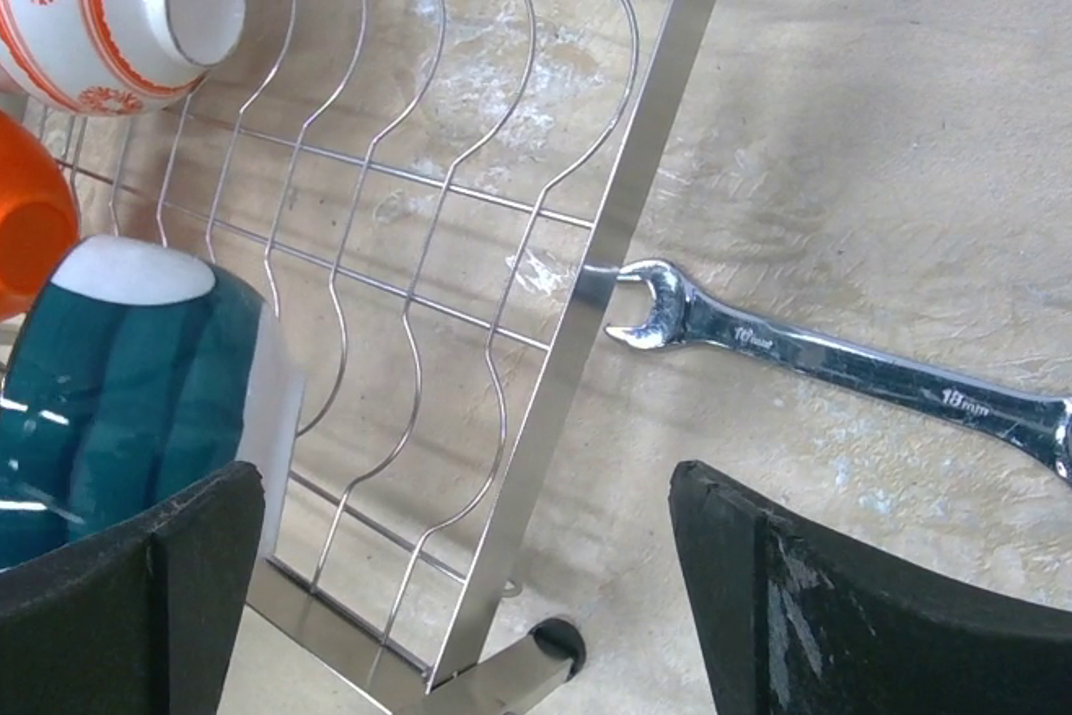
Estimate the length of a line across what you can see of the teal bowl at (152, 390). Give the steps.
True size ≈ 6.9 cm
Opposite edges: (0, 397), (291, 448)
Size in the image = √((291 - 0)² + (448 - 397)²) = 295 px
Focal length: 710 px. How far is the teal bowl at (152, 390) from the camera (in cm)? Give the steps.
Depth = focal length · true size / size in the image = 710 · 6.9 / 295 = 16.6 cm
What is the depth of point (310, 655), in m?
0.232
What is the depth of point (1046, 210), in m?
0.200
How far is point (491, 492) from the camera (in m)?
0.289
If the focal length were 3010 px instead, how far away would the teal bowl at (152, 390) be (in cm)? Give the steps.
Depth = focal length · true size / size in the image = 3010 · 6.9 / 295 = 70.4 cm
